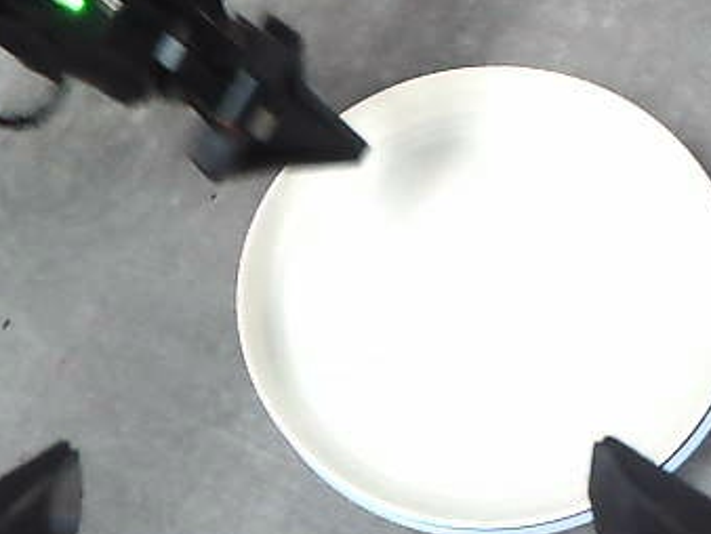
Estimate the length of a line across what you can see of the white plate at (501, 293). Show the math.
Physical size ≈ 20.1 cm
Edges: (282, 430), (702, 169)
Apparent size = √((702 − 282)² + (430 − 169)²) = 494 px
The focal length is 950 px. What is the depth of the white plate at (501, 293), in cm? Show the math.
Distance = focal length × physical size ÷ apparent size = 950 × 20.1 ÷ 494 = 38.7 cm
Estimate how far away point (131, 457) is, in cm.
42.2
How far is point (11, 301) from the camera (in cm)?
48.4
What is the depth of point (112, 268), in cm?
47.7
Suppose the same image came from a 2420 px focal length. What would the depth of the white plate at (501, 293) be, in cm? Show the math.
Distance = focal length × physical size ÷ apparent size = 2420 × 20.1 ÷ 494 = 98.5 cm
